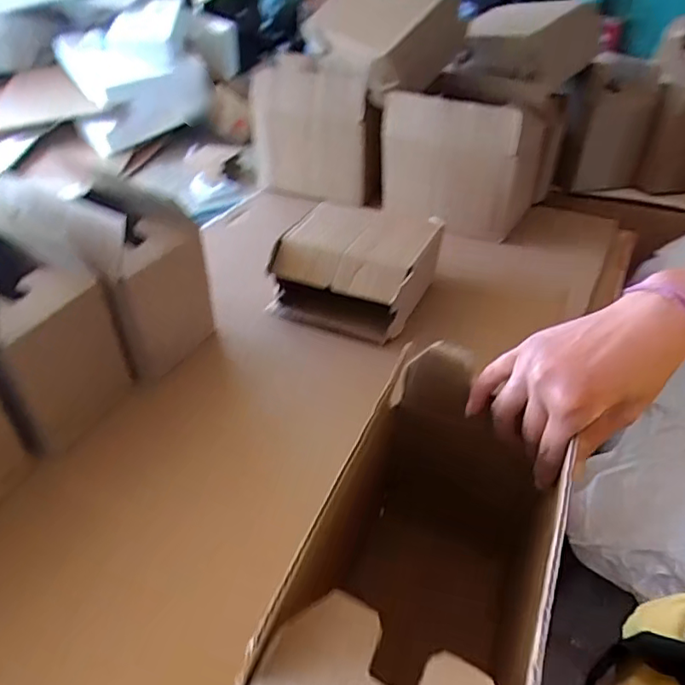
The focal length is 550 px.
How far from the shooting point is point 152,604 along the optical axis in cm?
66.2

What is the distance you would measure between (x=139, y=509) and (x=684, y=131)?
107.2cm

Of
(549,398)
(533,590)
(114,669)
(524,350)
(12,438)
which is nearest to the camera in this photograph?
(549,398)

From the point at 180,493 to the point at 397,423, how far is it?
1.218ft

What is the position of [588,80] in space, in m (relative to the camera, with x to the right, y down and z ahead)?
(0.404, -0.430, 0.903)

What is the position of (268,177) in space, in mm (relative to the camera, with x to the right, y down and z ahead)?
(-165, -369, 1231)

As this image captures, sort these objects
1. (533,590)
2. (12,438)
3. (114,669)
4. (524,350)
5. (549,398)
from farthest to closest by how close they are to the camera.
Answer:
(114,669) > (12,438) > (533,590) > (524,350) > (549,398)

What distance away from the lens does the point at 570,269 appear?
0.973 meters

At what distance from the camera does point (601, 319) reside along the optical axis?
13.36 inches

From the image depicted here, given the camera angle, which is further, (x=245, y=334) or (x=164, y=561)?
(x=245, y=334)

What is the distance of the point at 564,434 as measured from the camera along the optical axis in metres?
0.324

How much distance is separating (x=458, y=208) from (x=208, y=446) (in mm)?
643

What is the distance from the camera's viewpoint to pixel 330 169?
1.132m

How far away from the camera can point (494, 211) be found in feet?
3.466

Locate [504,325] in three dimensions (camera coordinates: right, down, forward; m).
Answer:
(0.283, -0.030, 0.959)

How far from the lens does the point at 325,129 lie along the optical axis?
3.400 feet

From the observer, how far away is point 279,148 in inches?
45.06

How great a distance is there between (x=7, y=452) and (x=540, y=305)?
2.642 feet

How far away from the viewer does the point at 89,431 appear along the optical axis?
63.7 centimetres

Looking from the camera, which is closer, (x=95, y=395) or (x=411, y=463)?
(x=411, y=463)

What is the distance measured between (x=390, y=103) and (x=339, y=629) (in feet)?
2.712

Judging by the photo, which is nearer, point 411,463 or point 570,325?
point 570,325

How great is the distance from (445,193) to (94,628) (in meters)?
0.847
